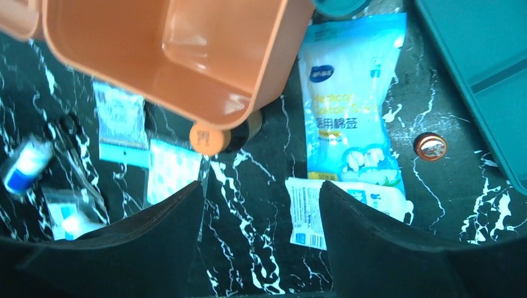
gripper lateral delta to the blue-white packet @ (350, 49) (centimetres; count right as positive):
7.9
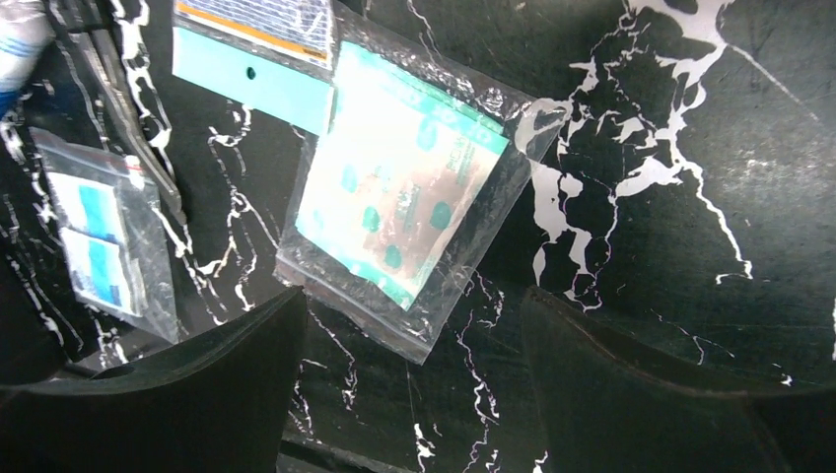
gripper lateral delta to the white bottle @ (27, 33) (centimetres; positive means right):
-17.9
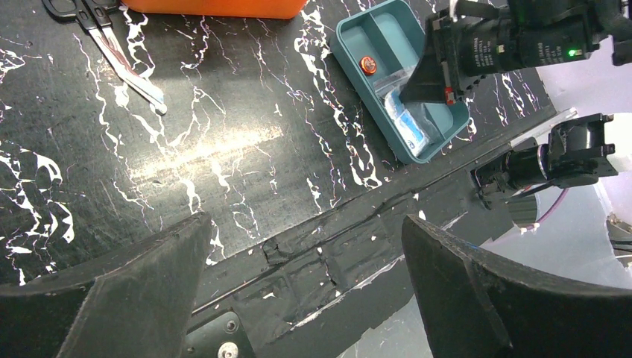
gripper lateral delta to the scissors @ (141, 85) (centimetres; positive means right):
-16.4
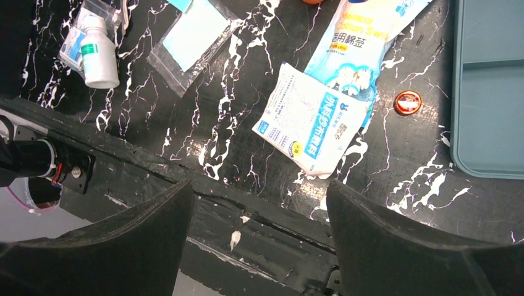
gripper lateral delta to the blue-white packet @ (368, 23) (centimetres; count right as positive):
11.6
